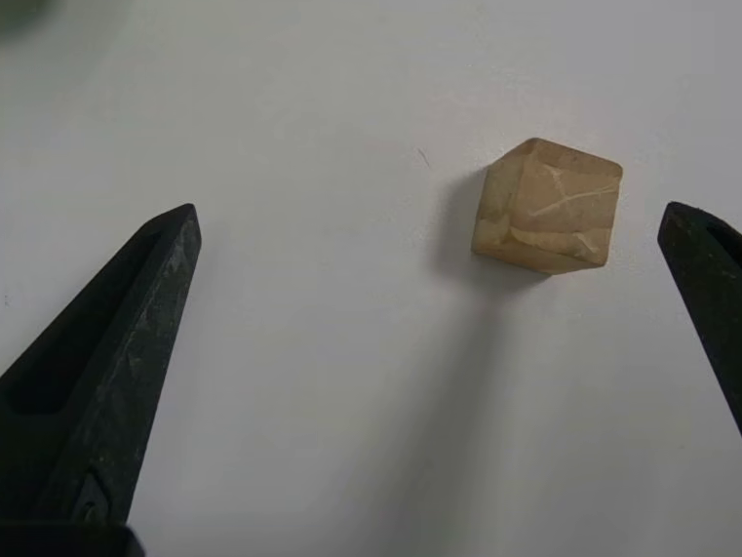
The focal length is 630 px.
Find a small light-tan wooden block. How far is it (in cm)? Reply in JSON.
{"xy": [546, 208], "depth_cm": 14.4}
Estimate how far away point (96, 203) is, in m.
0.151
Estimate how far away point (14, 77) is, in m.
0.152
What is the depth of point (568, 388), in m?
0.166
